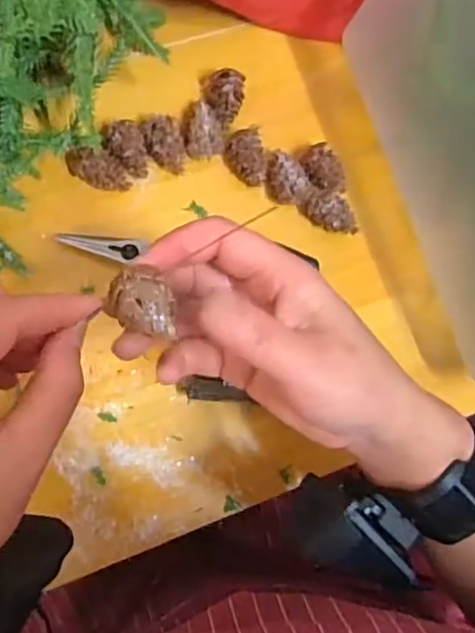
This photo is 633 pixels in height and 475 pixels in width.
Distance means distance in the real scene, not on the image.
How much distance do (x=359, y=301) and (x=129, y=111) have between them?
0.20m

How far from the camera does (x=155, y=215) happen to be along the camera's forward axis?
403mm

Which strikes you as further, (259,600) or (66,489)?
(66,489)

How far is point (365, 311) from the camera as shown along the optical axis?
1.437 ft

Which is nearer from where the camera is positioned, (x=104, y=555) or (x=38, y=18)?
(x=38, y=18)

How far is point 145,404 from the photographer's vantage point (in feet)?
1.26

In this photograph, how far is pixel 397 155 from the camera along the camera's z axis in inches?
17.34

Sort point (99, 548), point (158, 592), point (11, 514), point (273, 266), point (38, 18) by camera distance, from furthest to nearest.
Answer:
point (158, 592) → point (99, 548) → point (38, 18) → point (273, 266) → point (11, 514)

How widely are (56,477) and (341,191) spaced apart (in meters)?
0.26

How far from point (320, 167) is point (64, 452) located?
0.790ft

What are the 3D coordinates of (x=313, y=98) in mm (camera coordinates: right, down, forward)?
(52, -150, 450)

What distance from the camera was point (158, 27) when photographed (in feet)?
1.38

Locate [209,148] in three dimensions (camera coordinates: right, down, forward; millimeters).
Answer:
(-18, -104, 398)

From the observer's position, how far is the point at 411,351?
0.43 m

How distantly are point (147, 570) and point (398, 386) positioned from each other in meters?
0.26

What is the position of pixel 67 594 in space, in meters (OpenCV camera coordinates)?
(-0.118, 0.192, 0.413)

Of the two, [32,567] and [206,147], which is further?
[206,147]

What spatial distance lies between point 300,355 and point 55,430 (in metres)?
0.09

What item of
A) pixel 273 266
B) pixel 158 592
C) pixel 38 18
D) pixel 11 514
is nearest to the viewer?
pixel 11 514

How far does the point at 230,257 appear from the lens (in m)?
0.25

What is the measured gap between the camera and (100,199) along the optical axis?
1.301ft

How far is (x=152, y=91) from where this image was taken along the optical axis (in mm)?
413
